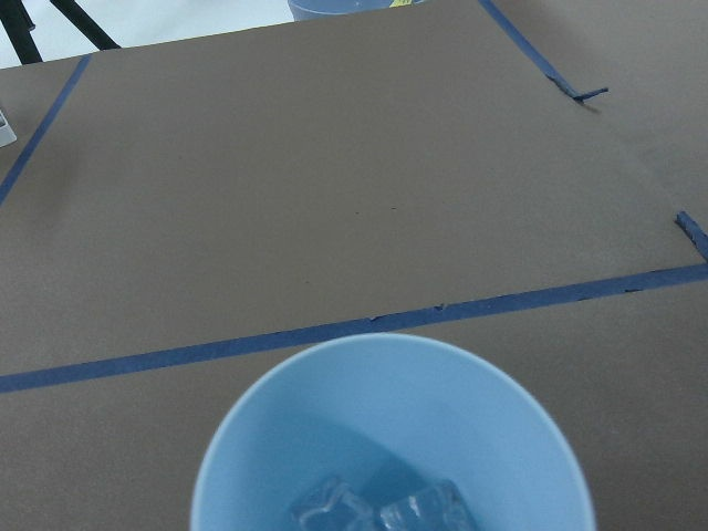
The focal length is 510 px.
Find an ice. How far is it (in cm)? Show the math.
Pixel: (330, 508)
Opposite edges: (295, 503), (367, 503)
Size in pixels = 367 - 295 = 72 px
Real size: about 2.4 cm
Distance from the camera = focal length * real size / size in pixels = 510 * 2.4 / 72 = 17.0 cm
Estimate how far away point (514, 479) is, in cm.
15.7
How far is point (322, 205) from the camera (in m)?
0.304
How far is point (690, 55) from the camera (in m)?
0.386
